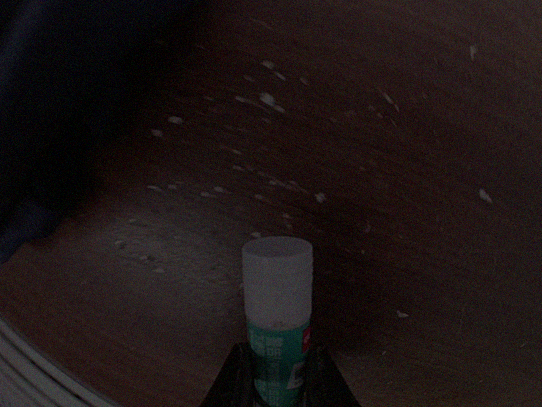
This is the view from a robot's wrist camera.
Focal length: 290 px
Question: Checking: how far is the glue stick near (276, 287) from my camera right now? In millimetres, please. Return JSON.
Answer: {"answer_mm": 73}

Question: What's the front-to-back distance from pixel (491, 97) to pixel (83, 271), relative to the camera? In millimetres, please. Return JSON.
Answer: {"answer_mm": 20}

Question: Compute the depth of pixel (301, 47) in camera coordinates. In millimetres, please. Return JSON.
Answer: {"answer_mm": 108}

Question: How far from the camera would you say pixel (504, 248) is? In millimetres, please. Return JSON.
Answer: {"answer_mm": 104}

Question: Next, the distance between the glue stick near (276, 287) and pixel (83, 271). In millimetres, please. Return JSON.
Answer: {"answer_mm": 111}

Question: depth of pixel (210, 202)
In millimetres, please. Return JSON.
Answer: {"answer_mm": 114}

